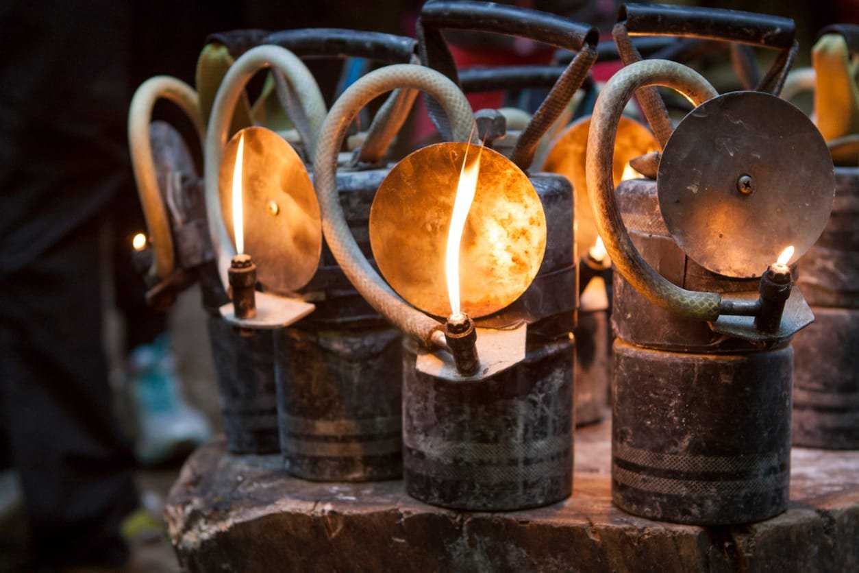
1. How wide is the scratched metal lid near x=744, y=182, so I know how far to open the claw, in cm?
roughly 9.4 centimeters
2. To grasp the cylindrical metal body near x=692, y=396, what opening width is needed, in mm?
roughly 97 millimeters
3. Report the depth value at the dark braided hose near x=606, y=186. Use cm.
roughly 81.4 centimeters
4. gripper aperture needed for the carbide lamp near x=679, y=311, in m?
roughly 0.101 meters
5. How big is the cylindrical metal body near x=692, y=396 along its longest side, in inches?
roughly 7.4 inches
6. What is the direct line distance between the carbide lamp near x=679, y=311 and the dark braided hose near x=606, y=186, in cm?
roughly 7.4 centimeters
